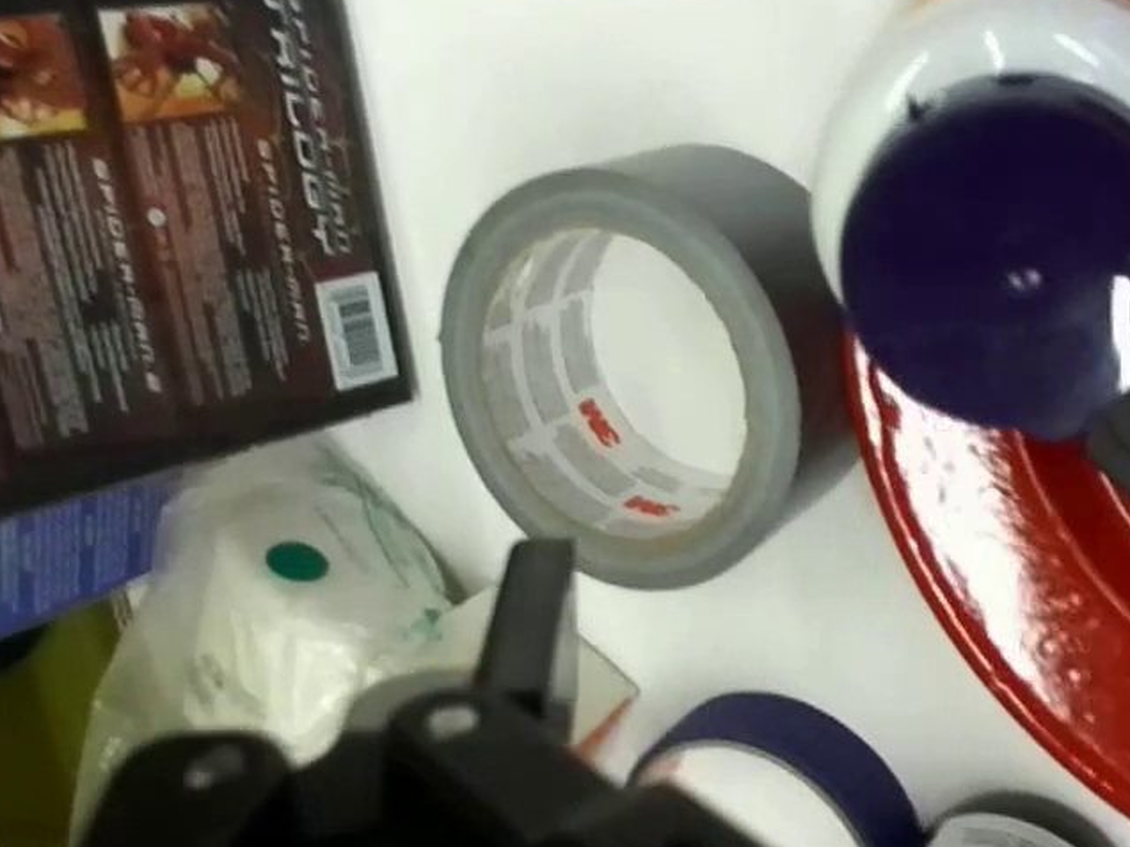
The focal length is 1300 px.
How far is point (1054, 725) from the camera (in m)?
0.30
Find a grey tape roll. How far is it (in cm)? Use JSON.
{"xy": [660, 519], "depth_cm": 32.8}
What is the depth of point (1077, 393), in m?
0.18
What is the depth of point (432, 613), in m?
0.39
